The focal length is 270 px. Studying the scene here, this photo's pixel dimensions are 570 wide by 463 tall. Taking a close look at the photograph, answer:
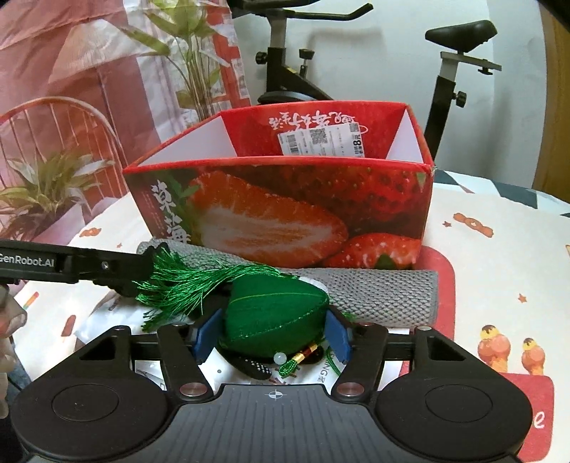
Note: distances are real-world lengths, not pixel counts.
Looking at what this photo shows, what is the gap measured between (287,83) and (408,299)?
88.7 centimetres

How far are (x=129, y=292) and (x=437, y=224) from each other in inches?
13.15

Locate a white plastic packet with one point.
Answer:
(107, 317)

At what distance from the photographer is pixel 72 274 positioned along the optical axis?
11.0 cm

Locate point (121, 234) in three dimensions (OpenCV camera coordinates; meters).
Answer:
(-0.260, -0.024, 0.401)

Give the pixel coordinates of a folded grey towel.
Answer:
(385, 289)

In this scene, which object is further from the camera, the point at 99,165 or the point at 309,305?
the point at 99,165

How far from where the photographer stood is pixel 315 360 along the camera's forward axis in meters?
0.170

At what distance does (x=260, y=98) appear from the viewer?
874 mm

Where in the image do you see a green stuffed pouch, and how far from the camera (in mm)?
[274,310], 143 mm

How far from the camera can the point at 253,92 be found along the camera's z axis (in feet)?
3.095

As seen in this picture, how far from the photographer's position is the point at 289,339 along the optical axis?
0.463ft

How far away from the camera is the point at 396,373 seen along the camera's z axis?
152mm

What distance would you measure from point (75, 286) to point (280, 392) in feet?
1.307

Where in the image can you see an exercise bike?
(276, 66)

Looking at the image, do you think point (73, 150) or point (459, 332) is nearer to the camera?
point (459, 332)

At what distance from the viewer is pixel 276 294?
149mm

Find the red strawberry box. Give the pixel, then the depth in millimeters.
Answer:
(285, 199), 199 millimeters

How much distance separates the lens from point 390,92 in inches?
33.95

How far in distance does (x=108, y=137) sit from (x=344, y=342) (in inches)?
23.17

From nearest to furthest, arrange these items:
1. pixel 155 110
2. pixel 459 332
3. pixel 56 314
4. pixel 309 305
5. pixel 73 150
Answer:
pixel 309 305, pixel 459 332, pixel 56 314, pixel 73 150, pixel 155 110

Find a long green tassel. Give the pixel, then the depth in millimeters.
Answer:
[185, 285], 189 millimeters

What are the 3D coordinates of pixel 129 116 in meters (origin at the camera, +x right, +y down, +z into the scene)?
(-0.325, -0.296, 0.481)
